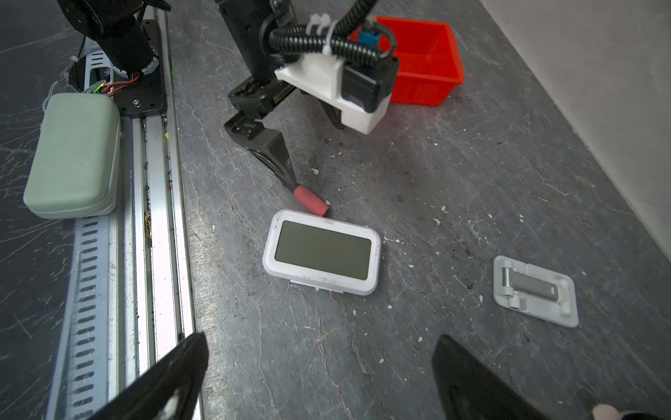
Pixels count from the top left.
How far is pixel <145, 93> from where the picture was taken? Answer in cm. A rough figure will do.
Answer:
37 centimetres.
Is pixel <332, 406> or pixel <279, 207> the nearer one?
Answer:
Pixel <332, 406>.
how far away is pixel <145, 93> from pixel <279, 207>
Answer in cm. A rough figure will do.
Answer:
28 centimetres.
